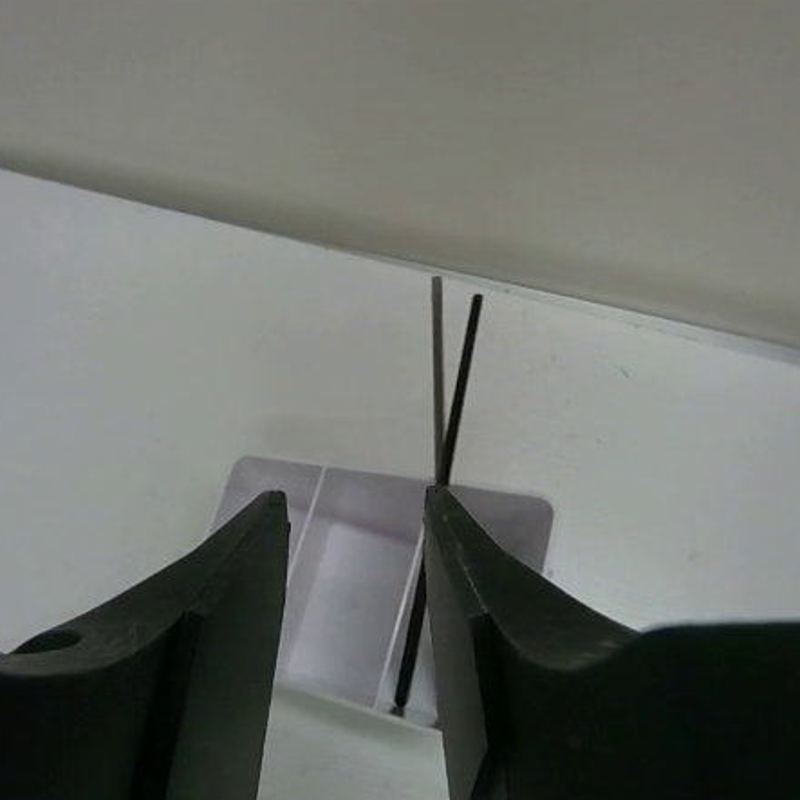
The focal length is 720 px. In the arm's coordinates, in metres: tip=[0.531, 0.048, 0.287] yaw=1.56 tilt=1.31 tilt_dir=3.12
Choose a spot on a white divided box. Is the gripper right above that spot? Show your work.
White divided box: at (354, 522)
Going straight down, the gripper lands at: (361, 650)
Error right in the picture ≈ -0.003 m
Error up in the picture ≈ 0.066 m
Picture right, in the arm's axes = (cos(yaw), sin(yaw)) = (cos(1.56), sin(1.56)) = (0.011, 1.000)
Picture up, in the arm's axes = (-sin(yaw), cos(yaw)) = (-1.000, 0.011)
Move = error right * picture right + error up * picture up = -0.003 * (0.011, 1.000) + 0.066 * (-1.000, 0.011) = (-0.066, -0.002) m
New position = tip + move = (0.531, 0.048) + (-0.066, -0.002) = (0.465, 0.046) m
Length of the move = sqrt((-0.066)^2 + (-0.002)^2) = 0.066 m
Lined up (within 0.02 m)? 0.066 >= 0.02, so no
